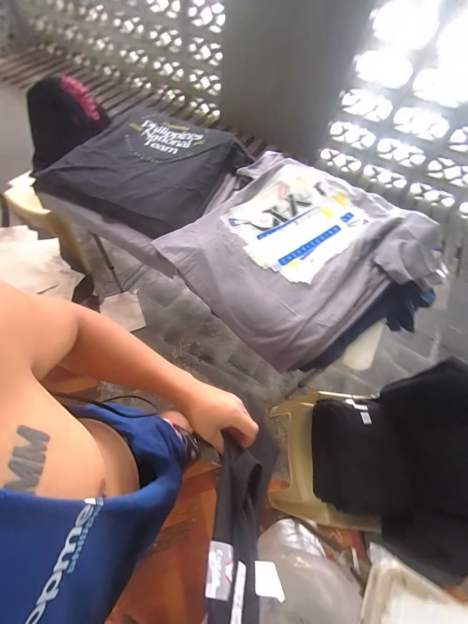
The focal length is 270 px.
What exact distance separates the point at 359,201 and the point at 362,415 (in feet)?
2.389

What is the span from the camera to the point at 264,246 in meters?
0.827

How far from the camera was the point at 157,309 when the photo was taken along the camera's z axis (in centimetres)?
165.6

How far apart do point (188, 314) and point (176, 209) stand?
83.7 cm

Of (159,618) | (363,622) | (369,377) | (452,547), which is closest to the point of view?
(363,622)

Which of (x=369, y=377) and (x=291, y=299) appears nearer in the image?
(x=291, y=299)

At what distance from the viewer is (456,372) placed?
0.810m

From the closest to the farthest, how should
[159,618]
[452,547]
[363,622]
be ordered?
1. [363,622]
2. [452,547]
3. [159,618]

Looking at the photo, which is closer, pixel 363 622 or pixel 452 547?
pixel 363 622

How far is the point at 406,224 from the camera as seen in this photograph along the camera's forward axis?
0.809 meters

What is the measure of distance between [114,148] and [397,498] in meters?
1.492

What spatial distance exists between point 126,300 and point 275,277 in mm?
1200

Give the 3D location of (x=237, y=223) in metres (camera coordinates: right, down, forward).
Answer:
(0.012, -0.296, 0.866)

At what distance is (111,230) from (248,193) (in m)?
0.491

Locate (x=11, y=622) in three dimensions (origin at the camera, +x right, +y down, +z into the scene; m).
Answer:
(-0.129, 0.180, 0.155)

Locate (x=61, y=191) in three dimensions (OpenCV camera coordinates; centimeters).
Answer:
(-60.0, -42.4, 89.8)

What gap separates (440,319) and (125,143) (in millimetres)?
2237

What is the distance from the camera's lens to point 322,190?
946 mm

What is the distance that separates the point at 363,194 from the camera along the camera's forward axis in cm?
96.3

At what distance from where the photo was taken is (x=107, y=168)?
0.999 metres

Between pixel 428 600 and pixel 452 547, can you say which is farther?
pixel 452 547

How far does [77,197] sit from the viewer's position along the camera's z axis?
890 mm

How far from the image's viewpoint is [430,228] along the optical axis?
2.578ft
